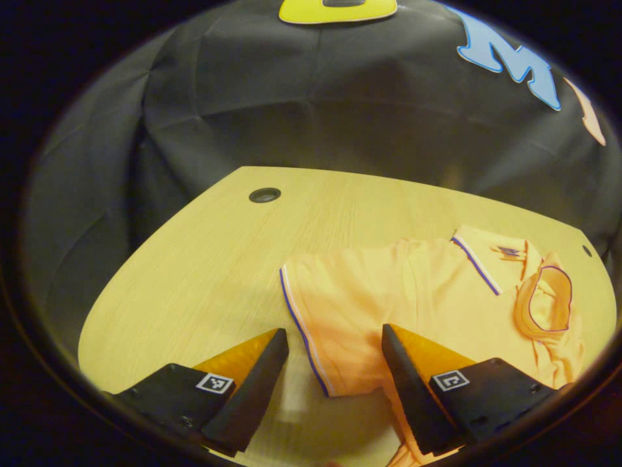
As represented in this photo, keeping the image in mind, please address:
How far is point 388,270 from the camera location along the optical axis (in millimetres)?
202

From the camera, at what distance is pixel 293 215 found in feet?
0.991

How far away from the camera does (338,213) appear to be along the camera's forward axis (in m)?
0.304

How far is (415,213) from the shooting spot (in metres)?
0.303

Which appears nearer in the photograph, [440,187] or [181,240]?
[181,240]

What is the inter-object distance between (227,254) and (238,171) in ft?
0.995

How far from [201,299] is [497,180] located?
2.041 feet

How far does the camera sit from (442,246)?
22.9 centimetres

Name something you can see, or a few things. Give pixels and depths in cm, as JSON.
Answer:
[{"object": "unfolded sleeve", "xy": [320, 311], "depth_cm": 16.8}]

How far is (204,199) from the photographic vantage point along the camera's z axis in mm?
351

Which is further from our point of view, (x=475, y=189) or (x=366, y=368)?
(x=475, y=189)

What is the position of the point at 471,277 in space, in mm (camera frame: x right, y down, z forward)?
(186, 58, 185)

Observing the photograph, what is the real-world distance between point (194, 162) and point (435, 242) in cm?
62.3

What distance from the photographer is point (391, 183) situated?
0.393m

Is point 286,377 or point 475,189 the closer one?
point 286,377

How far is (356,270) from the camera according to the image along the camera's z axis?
0.666ft

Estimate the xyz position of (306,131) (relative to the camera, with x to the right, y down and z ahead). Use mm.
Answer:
(-16, -253, 407)

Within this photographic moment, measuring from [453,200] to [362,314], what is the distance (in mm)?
338
